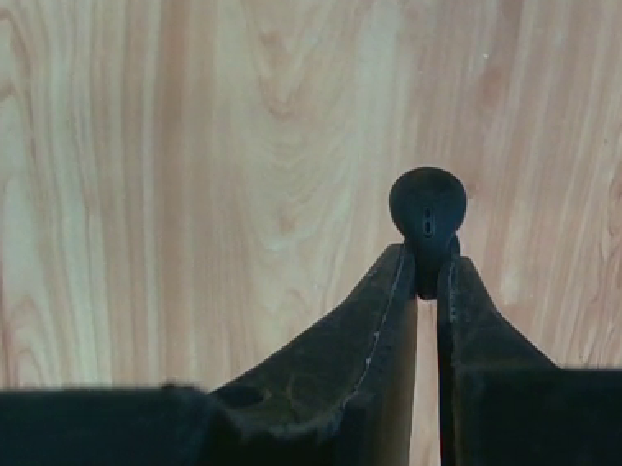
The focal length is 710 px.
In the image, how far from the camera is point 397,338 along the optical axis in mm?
98

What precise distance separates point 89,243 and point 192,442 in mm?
252

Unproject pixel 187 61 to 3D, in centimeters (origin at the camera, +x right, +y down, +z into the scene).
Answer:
(-4.2, -6.1, 26.1)

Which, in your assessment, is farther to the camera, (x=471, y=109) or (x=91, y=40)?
(x=471, y=109)

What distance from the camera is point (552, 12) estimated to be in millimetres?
303

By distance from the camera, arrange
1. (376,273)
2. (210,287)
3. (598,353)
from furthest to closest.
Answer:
(598,353) → (210,287) → (376,273)

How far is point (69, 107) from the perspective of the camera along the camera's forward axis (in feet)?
0.838

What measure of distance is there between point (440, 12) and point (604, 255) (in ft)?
0.588

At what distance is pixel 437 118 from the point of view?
1.000 ft

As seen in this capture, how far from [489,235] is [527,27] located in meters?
0.103

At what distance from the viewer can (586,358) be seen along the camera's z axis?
0.406 metres

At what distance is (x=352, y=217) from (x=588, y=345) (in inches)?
7.38

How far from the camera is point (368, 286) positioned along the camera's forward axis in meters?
0.119

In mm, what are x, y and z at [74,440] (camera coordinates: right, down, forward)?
(-10, 9, 36)

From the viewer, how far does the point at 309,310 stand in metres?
0.323

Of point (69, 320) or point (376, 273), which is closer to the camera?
point (376, 273)

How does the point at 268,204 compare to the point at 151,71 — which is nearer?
the point at 151,71

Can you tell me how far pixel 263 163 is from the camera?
0.941 ft

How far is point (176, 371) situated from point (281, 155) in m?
0.101

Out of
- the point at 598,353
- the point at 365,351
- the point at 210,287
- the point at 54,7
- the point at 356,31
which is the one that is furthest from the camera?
the point at 598,353

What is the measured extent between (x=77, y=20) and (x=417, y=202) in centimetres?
15.5

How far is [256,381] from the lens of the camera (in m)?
0.083

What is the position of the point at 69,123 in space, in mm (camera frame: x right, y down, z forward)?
(-80, -38, 258)
